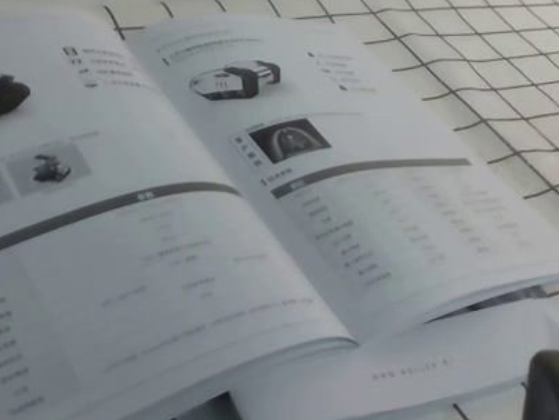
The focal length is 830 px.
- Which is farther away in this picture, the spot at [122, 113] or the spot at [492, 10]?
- The spot at [492, 10].
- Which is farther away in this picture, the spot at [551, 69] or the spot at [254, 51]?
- The spot at [551, 69].
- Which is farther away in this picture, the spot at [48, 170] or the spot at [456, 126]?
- The spot at [456, 126].
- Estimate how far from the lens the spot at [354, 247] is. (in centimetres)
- Around 46.9 centimetres.
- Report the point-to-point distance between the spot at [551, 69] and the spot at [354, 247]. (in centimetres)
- Around 35.9 centimetres.
